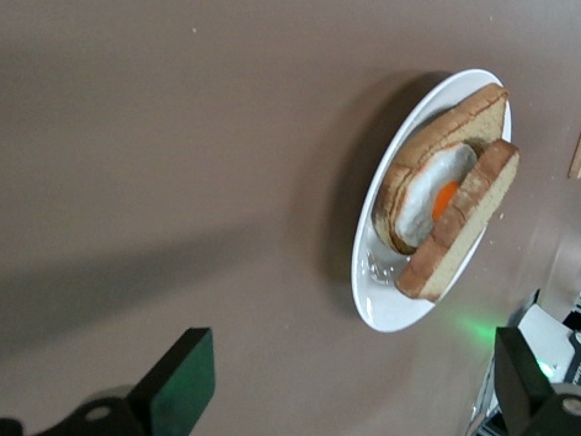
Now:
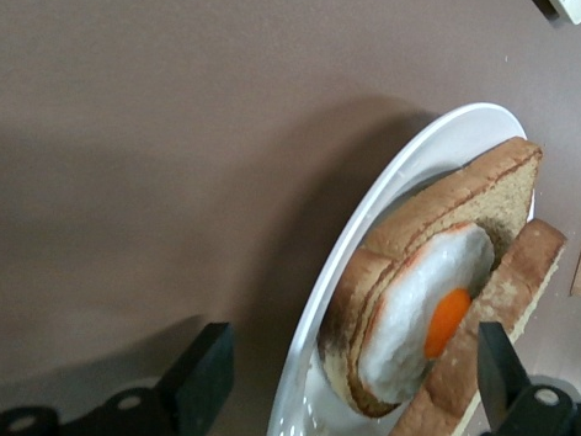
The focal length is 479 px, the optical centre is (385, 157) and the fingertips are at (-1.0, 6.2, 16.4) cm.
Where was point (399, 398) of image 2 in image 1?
[419, 243]
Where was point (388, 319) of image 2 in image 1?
[410, 200]
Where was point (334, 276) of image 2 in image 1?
[379, 180]
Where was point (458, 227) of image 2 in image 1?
[451, 146]
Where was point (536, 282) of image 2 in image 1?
[493, 178]
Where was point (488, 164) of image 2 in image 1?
[470, 104]
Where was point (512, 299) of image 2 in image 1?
[478, 188]
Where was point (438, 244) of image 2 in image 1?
[438, 157]
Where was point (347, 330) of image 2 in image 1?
[387, 207]
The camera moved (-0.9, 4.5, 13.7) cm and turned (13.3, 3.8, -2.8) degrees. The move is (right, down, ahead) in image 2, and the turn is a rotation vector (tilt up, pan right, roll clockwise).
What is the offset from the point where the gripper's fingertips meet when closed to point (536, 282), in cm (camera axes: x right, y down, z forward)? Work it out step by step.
In image 1: (493, 178)
Lens distortion: small
With the camera's turn undone = (493, 178) rotated by (-13.3, -3.8, 2.8) degrees = (460, 296)
Shift in x = 460 - 536 = -76 px
Pixels from centre = 460 - 385 = 75 px
Depth = (focal length × move right - pixels from centre × move ahead) / shift = (479 × (-0.9) - 75 × 13.7) / (-76) = (-431.1 - 1027.5) / (-76) = -1458.6 / (-76) = 19.2 cm
Right of the camera = (x - centre x) × depth / focal length = (536 - 385) × 19.2 / 479 = 6.1 cm
Down from the camera = (y - centre y) × depth / focal length = (282 - 157) × 19.2 / 479 = 5.0 cm
Offset = (right, down, depth) - fingertips = (6.1, 5.0, 19.2) - (-1.0, 6.2, 16.4) = (7.1, -1.2, 2.8) cm
Between the fingers? no
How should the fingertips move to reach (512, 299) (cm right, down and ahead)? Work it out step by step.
In image 1: (478, 188)
Lens distortion: small
With the camera's turn undone = (478, 188) rotated by (-13.3, -3.8, 2.8) degrees = (444, 306)
Shift in x = 444 - 512 = -68 px
Pixels from centre = 444 - 385 = 59 px
Depth = (focal length × move right - pixels from centre × move ahead) / shift = (479 × (-0.9) - 59 × 13.7) / (-68) = (-431.1 - 808.3) / (-68) = -1239.4 / (-68) = 18.2 cm
Right of the camera = (x - centre x) × depth / focal length = (512 - 385) × 18.2 / 479 = 4.8 cm
Down from the camera = (y - centre y) × depth / focal length = (299 - 157) × 18.2 / 479 = 5.4 cm
Offset = (right, down, depth) - fingertips = (4.8, 5.4, 18.2) - (-1.0, 6.2, 16.4) = (5.8, -0.8, 1.8) cm
Between the fingers? no
